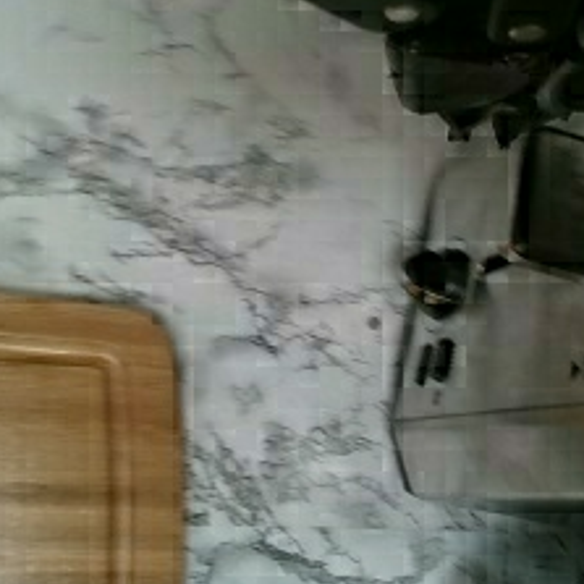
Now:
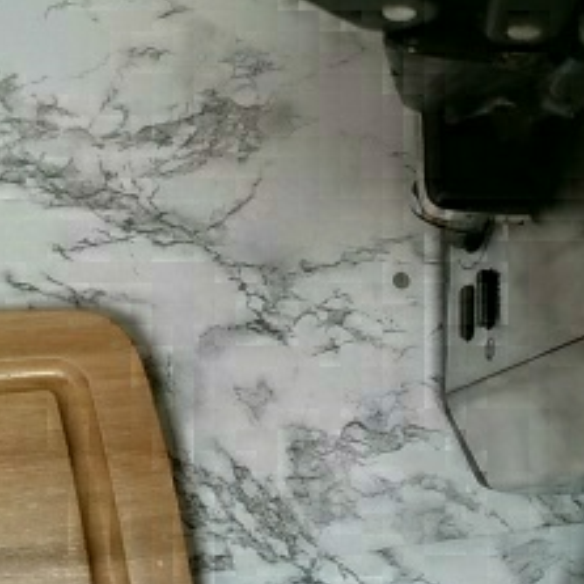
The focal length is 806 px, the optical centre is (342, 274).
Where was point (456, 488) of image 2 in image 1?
[385, 489]
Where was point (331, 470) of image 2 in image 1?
[294, 461]
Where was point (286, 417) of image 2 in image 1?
[267, 416]
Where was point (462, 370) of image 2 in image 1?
[410, 406]
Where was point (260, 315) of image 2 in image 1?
[261, 332]
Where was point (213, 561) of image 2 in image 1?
[193, 517]
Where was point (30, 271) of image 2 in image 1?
[89, 267]
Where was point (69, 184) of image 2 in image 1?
[131, 202]
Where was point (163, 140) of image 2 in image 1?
[209, 178]
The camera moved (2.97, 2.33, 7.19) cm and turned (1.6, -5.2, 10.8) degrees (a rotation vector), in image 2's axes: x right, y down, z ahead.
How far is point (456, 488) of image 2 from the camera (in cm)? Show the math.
In image 1: (385, 489)
Lens distortion: small
Without the rotation = (385, 489) rotated by (-1.6, 5.2, -10.8) degrees = (502, 497)
Parallax in x = 502 − 456 = 46 px
Pixels from centre = 502 − 342 = 160 px
Depth = (focal length × move right − pixels from centre × move ahead) / parallax = (806 × 2.97 − 160 × 7.19) / 46 = (2393.82 − 1150.4) / 46 = 1243.42 / 46 = 27.0 cm
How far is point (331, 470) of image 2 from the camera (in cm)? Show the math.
In image 1: (294, 461)
Lens distortion: small
Without the rotation = (294, 461) rotated by (-1.6, 5.2, -10.8) degrees = (405, 484)
Parallax in x = 405 − 331 = 74 px
Pixels from centre = 405 − 342 = 63 px
Depth = (focal length × move right − pixels from centre × move ahead) / parallax = (806 × 2.97 − 63 × 7.19) / 74 = (2393.82 − 452.97) / 74 = 1940.85 / 74 = 26.2 cm
